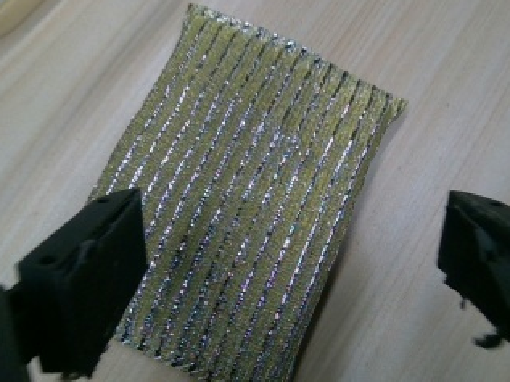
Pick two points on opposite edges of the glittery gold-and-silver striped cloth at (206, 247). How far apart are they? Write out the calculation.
Physical span ~ 13.2 cm
Edges: (159, 358), (294, 42)
Apparent span = sqrt((294 - 159)**2 + (358 - 42)**2) = 344 px
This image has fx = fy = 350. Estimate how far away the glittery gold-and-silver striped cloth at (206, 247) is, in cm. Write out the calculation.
Depth = focal length * physical span / apparent span = 350 * 13.2 / 344 = 13.4 cm
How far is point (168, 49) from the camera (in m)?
0.147
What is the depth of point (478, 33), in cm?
14.9
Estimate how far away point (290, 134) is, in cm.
13.8
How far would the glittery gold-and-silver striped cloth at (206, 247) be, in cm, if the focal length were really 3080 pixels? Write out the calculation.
Depth = focal length * physical span / apparent span = 3080 * 13.2 / 344 = 118.2 cm
